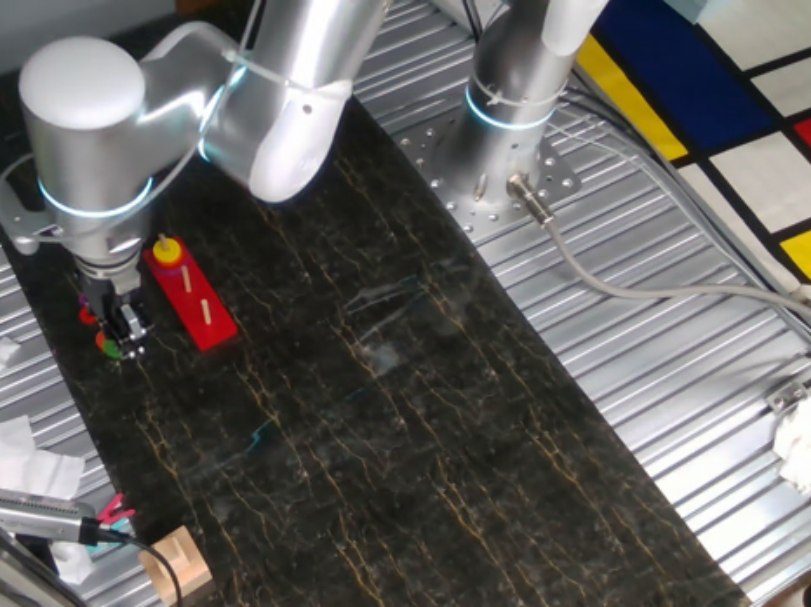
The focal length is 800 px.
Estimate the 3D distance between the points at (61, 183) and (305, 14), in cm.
24.3
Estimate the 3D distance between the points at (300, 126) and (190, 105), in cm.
9.4
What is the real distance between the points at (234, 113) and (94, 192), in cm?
13.6
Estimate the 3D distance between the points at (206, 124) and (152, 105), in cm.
5.6
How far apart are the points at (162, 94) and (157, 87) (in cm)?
0.7
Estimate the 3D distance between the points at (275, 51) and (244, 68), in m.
0.049
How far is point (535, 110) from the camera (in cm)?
105.2
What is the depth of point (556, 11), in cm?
88.9
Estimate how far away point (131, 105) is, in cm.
62.4
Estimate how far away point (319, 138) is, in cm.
67.9
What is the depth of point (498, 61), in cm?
100.5
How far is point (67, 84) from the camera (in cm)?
58.4
